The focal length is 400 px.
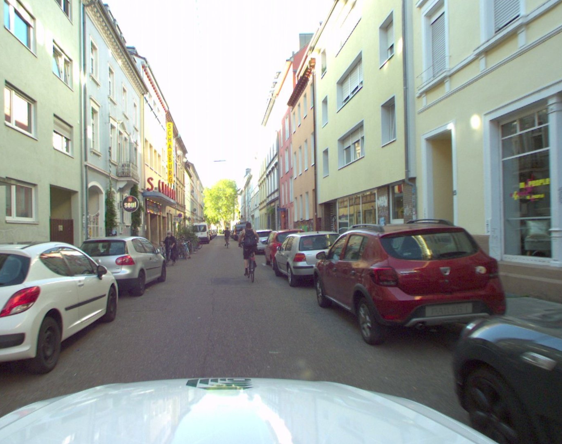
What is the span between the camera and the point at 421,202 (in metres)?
12.4

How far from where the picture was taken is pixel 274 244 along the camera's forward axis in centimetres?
1542

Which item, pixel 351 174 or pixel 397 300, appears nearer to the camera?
pixel 397 300

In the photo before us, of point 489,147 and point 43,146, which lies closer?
point 489,147

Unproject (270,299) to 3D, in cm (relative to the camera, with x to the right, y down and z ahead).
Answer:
(-29, 171, 890)

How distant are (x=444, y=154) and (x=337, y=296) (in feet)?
23.3

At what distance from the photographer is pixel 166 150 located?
43.4 m

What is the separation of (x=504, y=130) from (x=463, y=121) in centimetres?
99

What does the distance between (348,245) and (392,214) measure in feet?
28.2

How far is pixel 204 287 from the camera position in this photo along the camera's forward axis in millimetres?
10373

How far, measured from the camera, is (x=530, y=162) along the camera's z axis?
11.0 meters

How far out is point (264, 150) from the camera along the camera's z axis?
54.3m

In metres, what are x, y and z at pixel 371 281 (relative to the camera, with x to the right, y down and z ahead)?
(1.12, 0.77, 5.41)

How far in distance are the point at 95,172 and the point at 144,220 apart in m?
11.3

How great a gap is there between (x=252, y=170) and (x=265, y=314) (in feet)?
238

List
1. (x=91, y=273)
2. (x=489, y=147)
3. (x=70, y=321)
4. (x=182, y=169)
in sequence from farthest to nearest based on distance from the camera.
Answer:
(x=182, y=169), (x=489, y=147), (x=91, y=273), (x=70, y=321)

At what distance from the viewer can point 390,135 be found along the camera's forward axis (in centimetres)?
1473

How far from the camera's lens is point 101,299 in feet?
19.7

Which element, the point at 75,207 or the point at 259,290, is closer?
the point at 259,290

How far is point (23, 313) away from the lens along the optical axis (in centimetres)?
372

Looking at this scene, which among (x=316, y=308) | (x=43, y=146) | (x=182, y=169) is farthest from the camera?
(x=182, y=169)

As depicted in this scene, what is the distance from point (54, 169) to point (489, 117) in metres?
13.3

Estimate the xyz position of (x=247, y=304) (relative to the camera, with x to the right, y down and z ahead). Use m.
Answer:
(-0.74, 1.69, 8.15)
